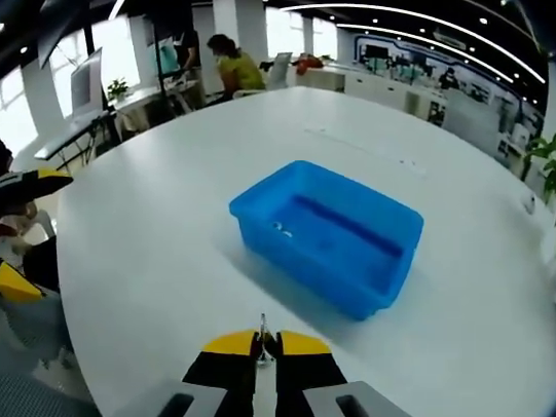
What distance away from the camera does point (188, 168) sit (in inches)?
14.41

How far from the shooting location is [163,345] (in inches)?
5.65

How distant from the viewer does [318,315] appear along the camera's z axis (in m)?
0.173

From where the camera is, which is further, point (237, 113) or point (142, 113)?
point (142, 113)

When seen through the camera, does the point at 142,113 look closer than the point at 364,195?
No

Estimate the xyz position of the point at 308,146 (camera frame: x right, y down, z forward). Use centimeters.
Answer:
(6.3, -12.6, 42.5)

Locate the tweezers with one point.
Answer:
(262, 326)

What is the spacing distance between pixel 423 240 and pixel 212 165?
13.93 inches

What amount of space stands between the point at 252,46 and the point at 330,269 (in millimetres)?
5164

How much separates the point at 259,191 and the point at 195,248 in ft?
0.314

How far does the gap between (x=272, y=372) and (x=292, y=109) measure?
0.679m

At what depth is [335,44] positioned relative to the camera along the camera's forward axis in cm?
497.6

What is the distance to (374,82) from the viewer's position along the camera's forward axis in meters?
2.006

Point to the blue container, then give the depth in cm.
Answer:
(307, 259), 16.4 cm

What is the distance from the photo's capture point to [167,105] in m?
1.531

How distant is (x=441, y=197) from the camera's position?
0.309 m

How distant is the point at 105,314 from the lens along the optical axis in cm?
15.5

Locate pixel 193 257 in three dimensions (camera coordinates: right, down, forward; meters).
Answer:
(-0.092, 0.053, 0.221)

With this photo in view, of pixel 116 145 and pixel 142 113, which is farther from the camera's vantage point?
pixel 142 113
